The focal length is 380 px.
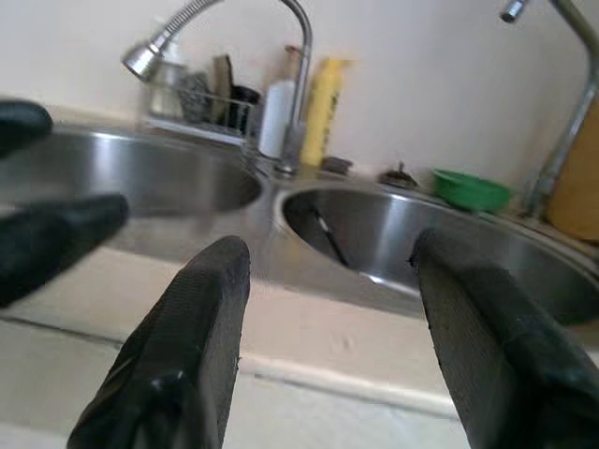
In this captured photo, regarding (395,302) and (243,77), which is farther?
(243,77)

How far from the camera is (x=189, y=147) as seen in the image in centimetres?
65.3

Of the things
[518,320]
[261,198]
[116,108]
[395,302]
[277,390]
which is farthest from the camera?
[116,108]

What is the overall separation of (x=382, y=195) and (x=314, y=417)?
495 mm

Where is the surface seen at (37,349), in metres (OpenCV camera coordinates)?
(-0.135, 0.067, 0.196)

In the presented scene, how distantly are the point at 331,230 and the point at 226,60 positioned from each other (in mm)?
340

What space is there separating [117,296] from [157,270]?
3.3cm

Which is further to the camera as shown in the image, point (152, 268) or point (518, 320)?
point (152, 268)

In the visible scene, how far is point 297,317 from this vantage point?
0.209 meters

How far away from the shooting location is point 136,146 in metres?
0.646

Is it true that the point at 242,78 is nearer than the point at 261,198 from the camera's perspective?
No

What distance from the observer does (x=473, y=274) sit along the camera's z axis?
0.074 metres

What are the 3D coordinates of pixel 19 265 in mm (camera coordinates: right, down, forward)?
(-96, 15, 130)

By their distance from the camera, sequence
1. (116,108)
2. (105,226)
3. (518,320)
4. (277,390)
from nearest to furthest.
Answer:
(518,320) < (105,226) < (277,390) < (116,108)

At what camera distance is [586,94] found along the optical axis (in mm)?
603

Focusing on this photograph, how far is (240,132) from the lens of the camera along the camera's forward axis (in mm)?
694

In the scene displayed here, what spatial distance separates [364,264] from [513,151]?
1.256 feet

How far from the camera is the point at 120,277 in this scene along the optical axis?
0.208 m

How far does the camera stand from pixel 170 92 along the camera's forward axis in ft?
2.255

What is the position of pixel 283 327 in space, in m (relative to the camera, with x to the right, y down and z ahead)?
(-0.009, 0.056, 0.197)

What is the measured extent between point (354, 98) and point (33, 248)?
0.662m

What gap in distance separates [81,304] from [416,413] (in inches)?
6.95

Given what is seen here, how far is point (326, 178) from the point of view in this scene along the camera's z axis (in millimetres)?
652
